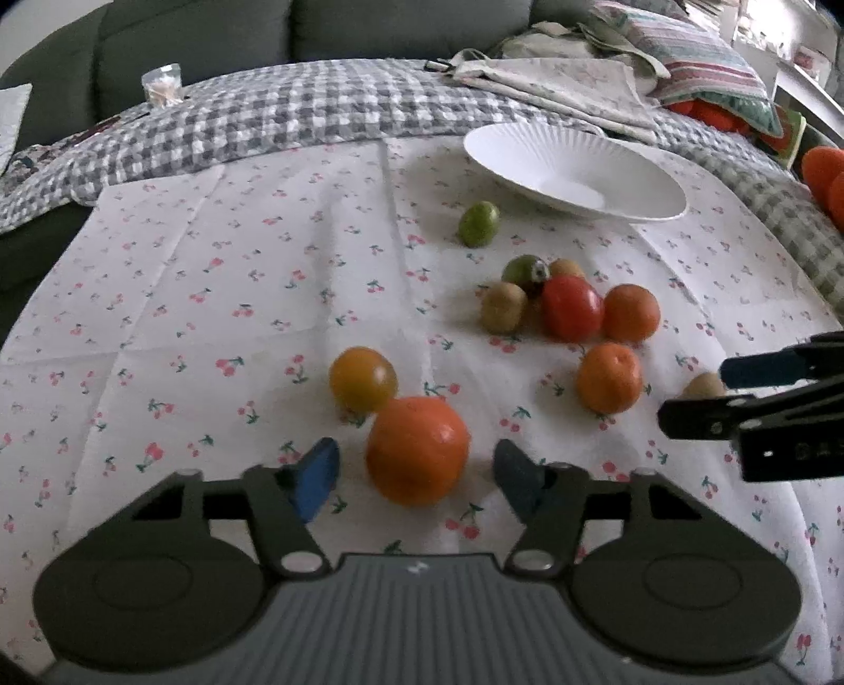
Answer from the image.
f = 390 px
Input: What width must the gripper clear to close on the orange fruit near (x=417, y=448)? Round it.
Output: around 4 centimetres
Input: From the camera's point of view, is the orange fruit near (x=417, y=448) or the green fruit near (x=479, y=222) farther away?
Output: the green fruit
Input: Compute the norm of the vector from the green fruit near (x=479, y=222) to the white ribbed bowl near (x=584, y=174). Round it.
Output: around 19 centimetres
